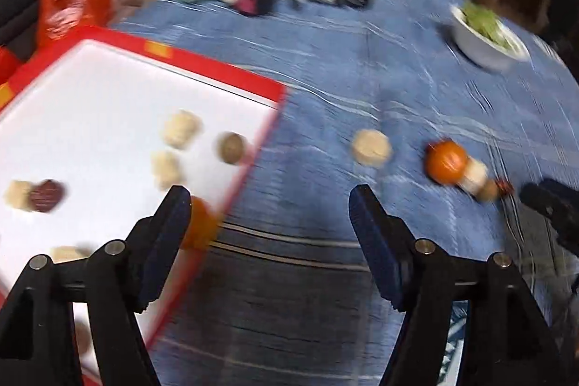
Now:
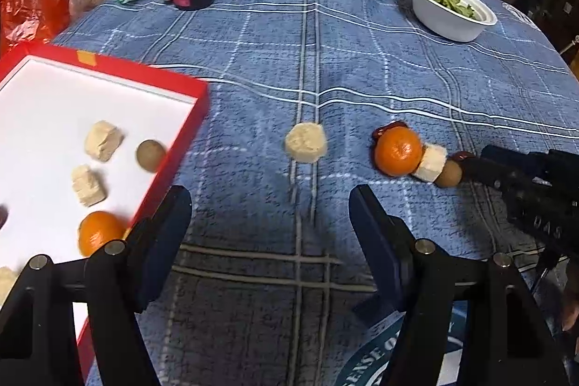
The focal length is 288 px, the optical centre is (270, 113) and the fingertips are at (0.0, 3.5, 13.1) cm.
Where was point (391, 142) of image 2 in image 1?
[441, 156]
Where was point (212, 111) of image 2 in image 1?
[285, 113]
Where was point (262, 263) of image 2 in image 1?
[337, 251]
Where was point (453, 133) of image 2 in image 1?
[488, 155]
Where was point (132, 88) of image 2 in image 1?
[205, 84]
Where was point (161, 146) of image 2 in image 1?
[242, 140]
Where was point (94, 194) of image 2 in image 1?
[172, 179]
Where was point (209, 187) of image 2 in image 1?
[285, 181]
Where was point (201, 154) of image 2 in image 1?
[277, 151]
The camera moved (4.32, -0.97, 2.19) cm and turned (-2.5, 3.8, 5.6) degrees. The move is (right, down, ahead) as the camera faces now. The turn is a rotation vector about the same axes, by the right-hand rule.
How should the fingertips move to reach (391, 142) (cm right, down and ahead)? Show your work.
In image 1: (441, 156)
Lens distortion: too large to triangulate
Depth by eye ≈ 18.6 cm
Right of the camera ≈ 8.4 cm
Down from the camera ≈ 2.0 cm
From the fingertips = (right, down, depth) − fingertips = (8.4, 2.0, 18.6) − (0.0, 3.5, 13.1) = (8.4, -1.5, 5.5) cm
If I closed now, would that point be between the fingertips? no
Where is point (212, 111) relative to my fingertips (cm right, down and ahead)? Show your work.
In image 1: (285, 113)
Lens distortion: small
Without the rotation = (285, 113) rotated by (2.5, -3.8, -5.6) degrees = (265, 100)
Parallax in x = 265 − 212 = 53 px
Pixels from centre = 265 − 270 = -5 px
Depth = (focal length × move right − pixels from centre × move ahead) / parallax = (288 × 4.32 − (-5) × 2.19) / 53 = (1244.16 − (-10.95)) / 53 = 1255.11 / 53 = 23.7 cm
Right of the camera = (x − centre x) × depth / focal length = (212 − 270) × 23.7 / 288 = -4.8 cm
Down from the camera = (y − centre y) × depth / focal length = (111 − 113) × 23.7 / 288 = -0.2 cm
From the fingertips = (right, down, depth) − fingertips = (-4.8, -0.2, 23.7) − (0.0, 3.5, 13.1) = (-4.8, -3.7, 10.6) cm
If I closed now, would that point be between the fingertips? no
